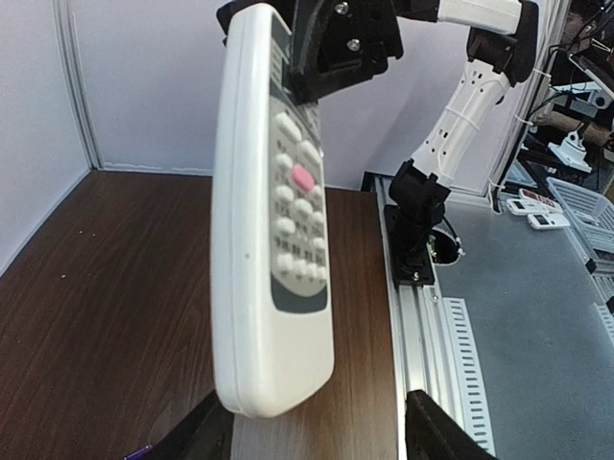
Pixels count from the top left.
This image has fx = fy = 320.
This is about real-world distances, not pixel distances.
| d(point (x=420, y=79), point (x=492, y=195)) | 0.32 m |
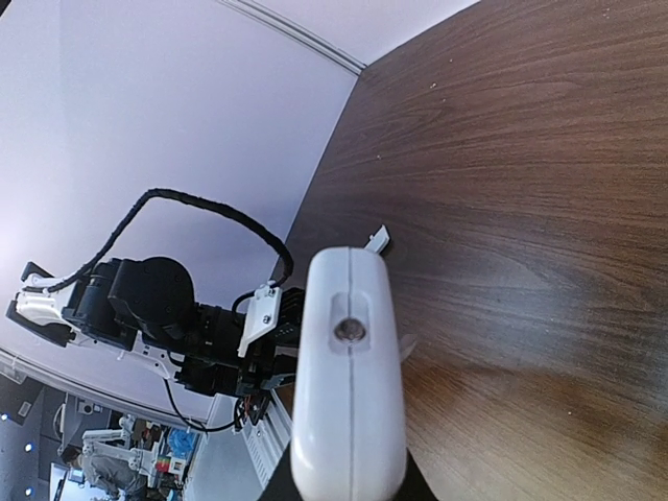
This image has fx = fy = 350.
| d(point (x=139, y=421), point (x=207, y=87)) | 1.22 m |
